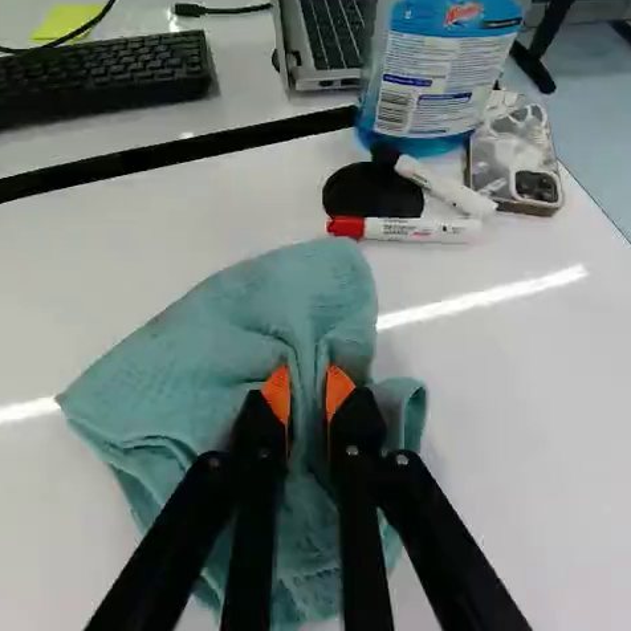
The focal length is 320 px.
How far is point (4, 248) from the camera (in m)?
0.26
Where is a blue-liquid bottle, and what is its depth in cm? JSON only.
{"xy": [439, 47], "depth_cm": 21.9}
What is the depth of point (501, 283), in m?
0.24
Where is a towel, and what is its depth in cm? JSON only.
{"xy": [158, 402], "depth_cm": 19.6}
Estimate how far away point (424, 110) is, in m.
0.26
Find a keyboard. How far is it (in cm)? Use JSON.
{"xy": [52, 84], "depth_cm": 30.6}
